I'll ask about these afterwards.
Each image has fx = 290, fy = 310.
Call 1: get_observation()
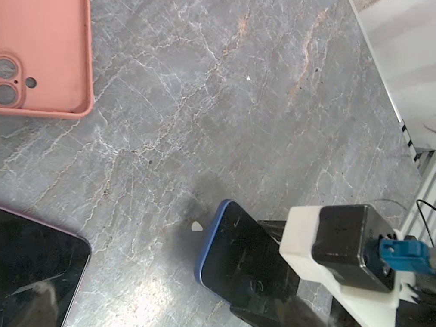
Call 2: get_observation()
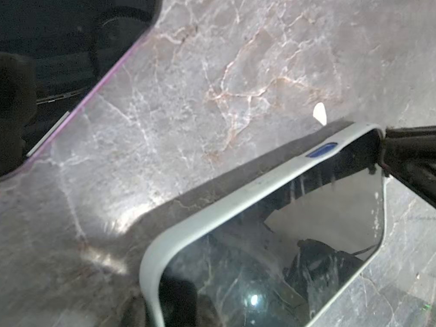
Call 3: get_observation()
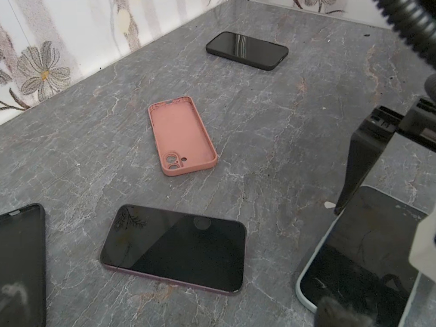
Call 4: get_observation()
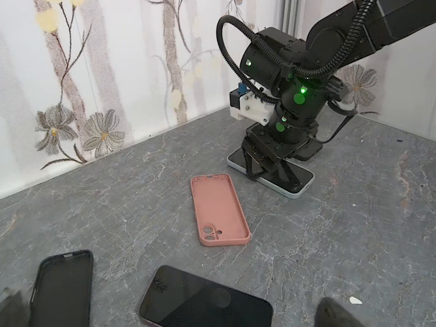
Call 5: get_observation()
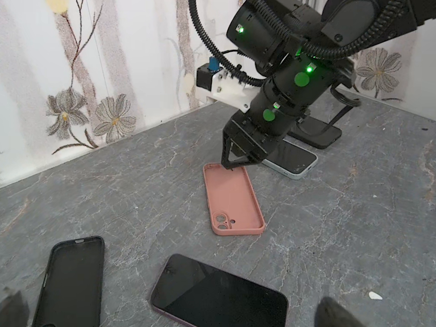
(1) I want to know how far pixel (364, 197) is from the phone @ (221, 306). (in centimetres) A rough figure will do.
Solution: 28 cm
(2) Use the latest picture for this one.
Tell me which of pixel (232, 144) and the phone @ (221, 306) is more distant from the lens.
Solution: pixel (232, 144)
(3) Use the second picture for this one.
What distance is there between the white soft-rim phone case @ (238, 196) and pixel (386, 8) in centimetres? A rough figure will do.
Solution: 14 cm
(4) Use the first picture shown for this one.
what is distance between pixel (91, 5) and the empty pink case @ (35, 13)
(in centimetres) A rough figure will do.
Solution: 5 cm
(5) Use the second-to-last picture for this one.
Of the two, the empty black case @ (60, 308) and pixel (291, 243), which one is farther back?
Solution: pixel (291, 243)
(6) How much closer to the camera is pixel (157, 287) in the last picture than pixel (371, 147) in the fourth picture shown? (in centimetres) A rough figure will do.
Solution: 29 cm
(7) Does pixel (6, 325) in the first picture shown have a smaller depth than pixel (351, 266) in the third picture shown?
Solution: yes
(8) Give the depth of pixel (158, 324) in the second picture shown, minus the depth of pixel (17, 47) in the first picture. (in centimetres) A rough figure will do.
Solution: -9 cm
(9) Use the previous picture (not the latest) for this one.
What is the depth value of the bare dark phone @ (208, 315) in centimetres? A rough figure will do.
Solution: 34 cm
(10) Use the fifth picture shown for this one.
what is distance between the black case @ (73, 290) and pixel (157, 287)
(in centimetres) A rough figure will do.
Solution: 11 cm
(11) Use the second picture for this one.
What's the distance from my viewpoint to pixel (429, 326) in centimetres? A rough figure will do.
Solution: 31 cm
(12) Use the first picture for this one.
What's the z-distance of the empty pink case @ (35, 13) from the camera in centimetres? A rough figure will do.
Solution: 19 cm
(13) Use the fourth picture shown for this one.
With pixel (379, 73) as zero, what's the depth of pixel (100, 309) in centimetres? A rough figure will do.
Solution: -42 cm
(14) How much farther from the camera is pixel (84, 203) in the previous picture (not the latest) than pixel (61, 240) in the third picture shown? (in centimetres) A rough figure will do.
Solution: 18 cm
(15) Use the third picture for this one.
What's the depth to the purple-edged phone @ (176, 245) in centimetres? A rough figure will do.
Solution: 30 cm
